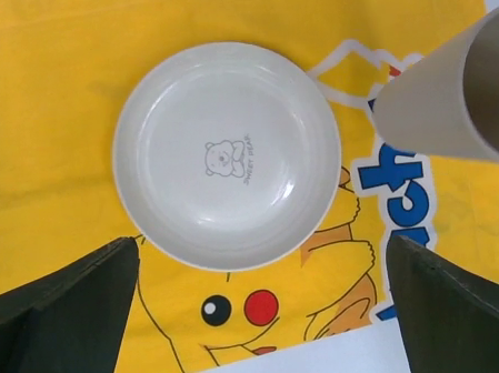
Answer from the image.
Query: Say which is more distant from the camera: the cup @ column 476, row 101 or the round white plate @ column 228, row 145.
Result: The round white plate
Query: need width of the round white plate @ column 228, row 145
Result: 19.9 cm
